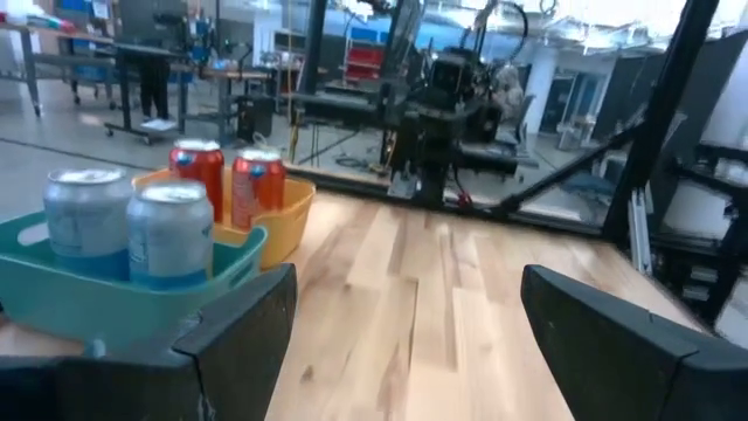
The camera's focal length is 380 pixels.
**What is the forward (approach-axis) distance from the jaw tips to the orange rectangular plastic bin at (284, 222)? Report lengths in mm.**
315 millimeters.

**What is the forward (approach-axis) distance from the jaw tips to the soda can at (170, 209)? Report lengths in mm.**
178 millimeters.

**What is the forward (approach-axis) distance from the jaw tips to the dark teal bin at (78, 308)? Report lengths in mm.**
137 millimeters.

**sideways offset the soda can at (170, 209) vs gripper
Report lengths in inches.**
6.7 inches left.

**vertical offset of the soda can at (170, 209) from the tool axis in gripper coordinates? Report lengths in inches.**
1.6 inches down.

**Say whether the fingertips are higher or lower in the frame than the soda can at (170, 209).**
Lower.

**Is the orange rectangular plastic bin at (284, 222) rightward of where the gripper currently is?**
No.

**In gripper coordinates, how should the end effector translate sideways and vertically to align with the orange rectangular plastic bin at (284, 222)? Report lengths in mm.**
119 millimeters left, 104 millimeters down.

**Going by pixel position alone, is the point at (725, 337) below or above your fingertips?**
Below.

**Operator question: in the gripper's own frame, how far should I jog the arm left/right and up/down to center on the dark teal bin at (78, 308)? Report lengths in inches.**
9.0 inches left, 4.0 inches down.

